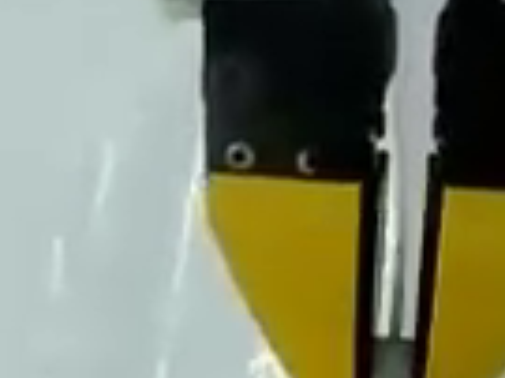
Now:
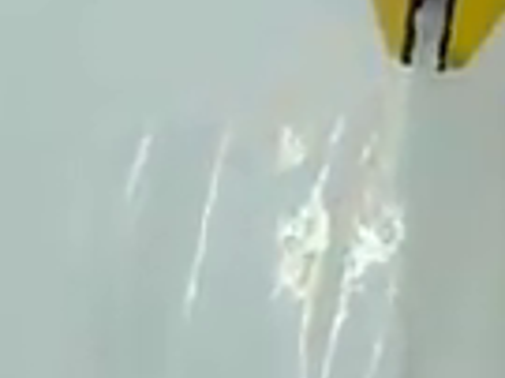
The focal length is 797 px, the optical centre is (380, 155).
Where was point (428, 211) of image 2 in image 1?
hidden
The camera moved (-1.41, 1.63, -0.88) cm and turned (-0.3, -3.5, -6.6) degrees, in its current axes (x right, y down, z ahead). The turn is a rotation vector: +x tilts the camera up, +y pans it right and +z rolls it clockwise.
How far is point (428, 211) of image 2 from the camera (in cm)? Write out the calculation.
Match in image 1: hidden, so can't triangulate
Estimated depth ≈ 26.1 cm
